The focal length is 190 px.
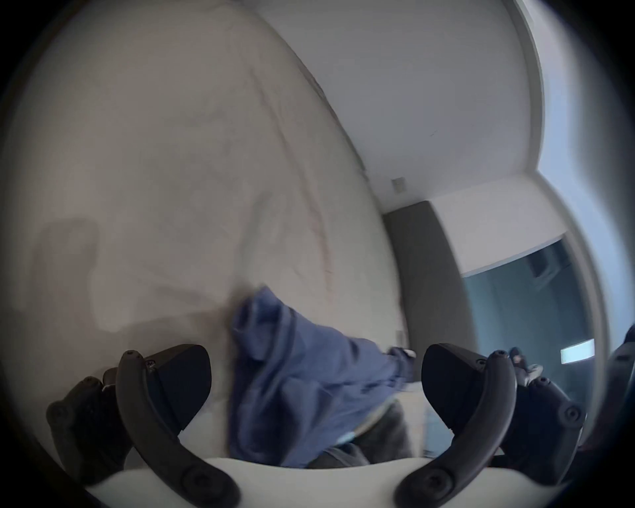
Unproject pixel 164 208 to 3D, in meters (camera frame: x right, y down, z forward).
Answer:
(-0.098, -0.030, 0.092)

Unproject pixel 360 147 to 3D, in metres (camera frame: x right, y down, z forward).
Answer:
(0.321, -0.808, 1.242)

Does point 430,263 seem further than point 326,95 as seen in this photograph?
Yes

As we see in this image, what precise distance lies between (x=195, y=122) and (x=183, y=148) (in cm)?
4.4

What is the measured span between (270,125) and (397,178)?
4.878 ft

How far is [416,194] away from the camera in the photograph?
1.567 meters

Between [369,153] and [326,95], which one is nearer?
[326,95]

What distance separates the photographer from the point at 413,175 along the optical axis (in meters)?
1.412

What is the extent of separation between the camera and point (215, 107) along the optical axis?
0.152 m

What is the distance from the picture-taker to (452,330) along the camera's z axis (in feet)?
3.099

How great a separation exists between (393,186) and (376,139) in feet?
1.581

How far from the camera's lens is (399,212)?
166.2cm

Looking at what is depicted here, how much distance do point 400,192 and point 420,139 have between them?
0.534 meters

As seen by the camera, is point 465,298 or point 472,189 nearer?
point 465,298

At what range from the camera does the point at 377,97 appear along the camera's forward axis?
0.927 meters

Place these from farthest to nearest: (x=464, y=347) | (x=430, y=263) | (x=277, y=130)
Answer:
(x=430, y=263) > (x=464, y=347) > (x=277, y=130)

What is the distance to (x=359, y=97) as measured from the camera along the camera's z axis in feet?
3.077

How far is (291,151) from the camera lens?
0.291 metres

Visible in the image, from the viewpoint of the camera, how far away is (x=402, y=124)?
106.7 cm

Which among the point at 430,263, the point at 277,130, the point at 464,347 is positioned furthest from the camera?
the point at 430,263

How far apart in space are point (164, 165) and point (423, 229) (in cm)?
167.5

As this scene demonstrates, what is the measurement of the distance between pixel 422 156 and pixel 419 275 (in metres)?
0.971

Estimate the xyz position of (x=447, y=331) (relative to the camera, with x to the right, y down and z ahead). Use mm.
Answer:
(839, 495, 959)
